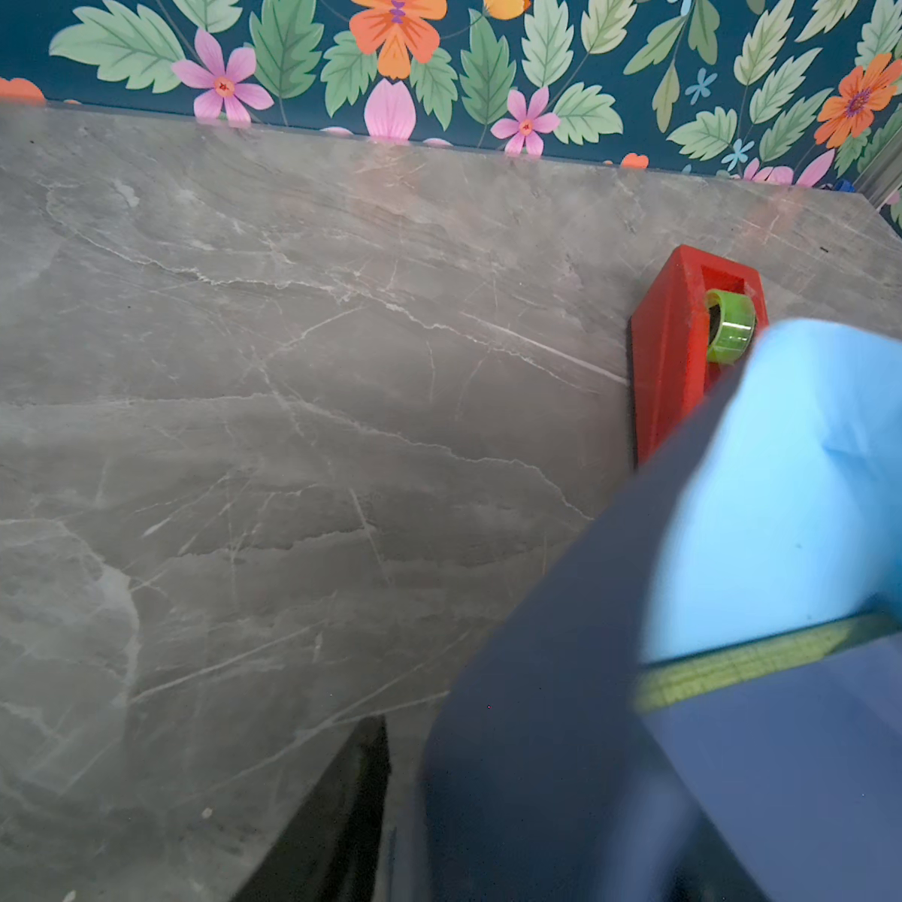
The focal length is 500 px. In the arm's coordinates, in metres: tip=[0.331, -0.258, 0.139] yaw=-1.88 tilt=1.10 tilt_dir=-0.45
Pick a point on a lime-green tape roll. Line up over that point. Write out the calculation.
Lime-green tape roll: pixel (732, 327)
Spot straight below the gripper: (410, 794)
Gap right in the image ≈ 0.149 m
Gap up in the image ≈ 0.200 m
Image right, in the arm's axes = (cos(yaw), sin(yaw)) = (cos(-1.88), sin(-1.88)) = (-0.304, -0.953)
Image up, in the arm's axes = (-sin(yaw), cos(yaw)) = (0.953, -0.304)
Move = gap right · image right + gap up · image up = 0.149 · (-0.304, -0.953) + 0.200 · (0.953, -0.304) = (0.145, -0.203) m
Goal = tip + move = (0.331, -0.258) + (0.145, -0.203) = (0.476, -0.461) m
Distance to move = √(0.145² + (-0.203)²) = 0.249 m
Lined up already (within 0.02 m)? 0.249 ≥ 0.02, so no
